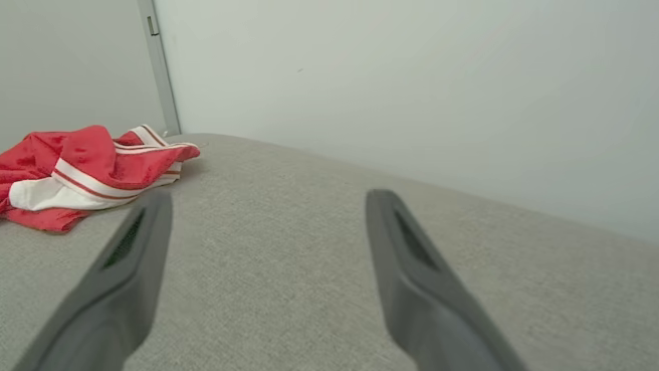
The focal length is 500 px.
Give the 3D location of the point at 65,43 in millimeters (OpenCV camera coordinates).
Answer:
(-436, -236, 755)

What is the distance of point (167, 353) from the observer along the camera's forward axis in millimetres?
271

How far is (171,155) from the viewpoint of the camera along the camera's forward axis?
0.46 meters

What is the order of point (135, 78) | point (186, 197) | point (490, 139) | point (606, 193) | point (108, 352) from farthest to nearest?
point (135, 78) → point (490, 139) → point (606, 193) → point (186, 197) → point (108, 352)

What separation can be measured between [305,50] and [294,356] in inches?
20.43

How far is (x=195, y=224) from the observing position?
397 millimetres

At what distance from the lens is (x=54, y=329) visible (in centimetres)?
6.8

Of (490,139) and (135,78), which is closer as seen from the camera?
(490,139)

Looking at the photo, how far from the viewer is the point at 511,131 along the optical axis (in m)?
0.57

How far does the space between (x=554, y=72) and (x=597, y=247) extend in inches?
8.83

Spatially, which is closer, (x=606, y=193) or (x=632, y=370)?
(x=632, y=370)

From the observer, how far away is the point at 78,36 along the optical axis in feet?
2.52

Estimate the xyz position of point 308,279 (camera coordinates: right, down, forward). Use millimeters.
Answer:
(-14, 62, 328)

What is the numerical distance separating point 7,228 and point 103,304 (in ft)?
1.40

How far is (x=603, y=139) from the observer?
1.713 ft

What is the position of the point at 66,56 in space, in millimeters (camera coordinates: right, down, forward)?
(-439, -216, 763)

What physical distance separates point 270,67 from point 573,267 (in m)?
0.54

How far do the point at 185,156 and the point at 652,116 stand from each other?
44.5 centimetres

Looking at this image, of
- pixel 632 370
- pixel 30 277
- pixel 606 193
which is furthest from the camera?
pixel 606 193

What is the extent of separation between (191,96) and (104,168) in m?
0.51

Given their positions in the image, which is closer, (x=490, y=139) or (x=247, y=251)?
(x=247, y=251)

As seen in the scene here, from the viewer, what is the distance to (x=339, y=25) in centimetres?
65.2

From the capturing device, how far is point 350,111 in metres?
0.70
